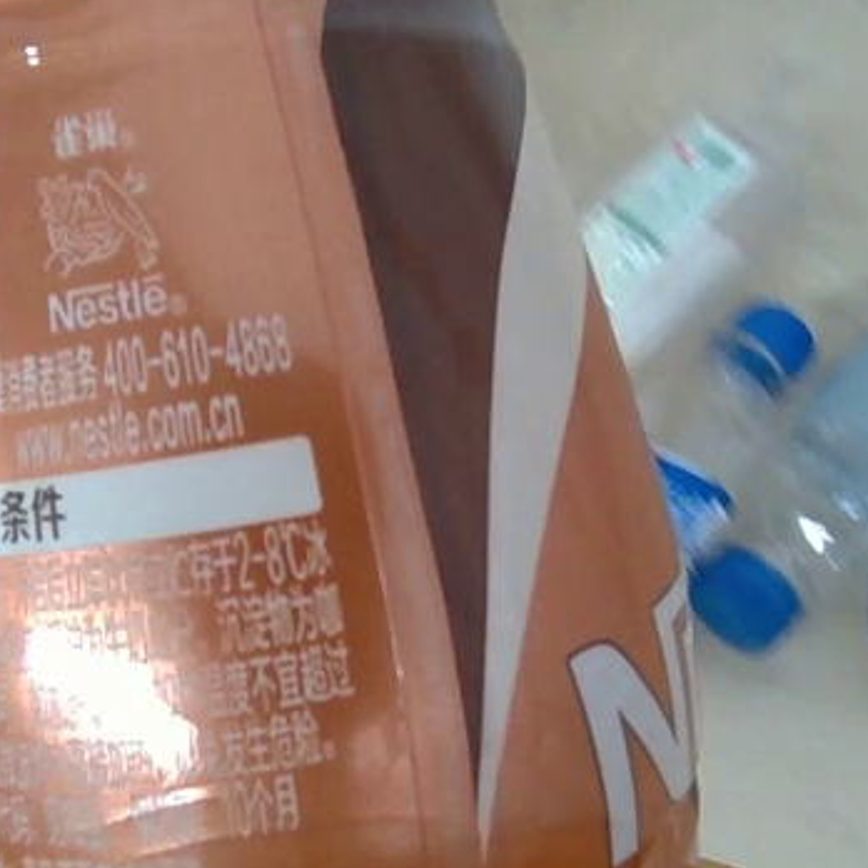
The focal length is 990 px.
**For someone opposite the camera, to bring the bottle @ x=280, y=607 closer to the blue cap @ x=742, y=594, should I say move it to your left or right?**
Left

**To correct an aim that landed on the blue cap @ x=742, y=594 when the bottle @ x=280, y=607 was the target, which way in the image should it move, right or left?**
Left

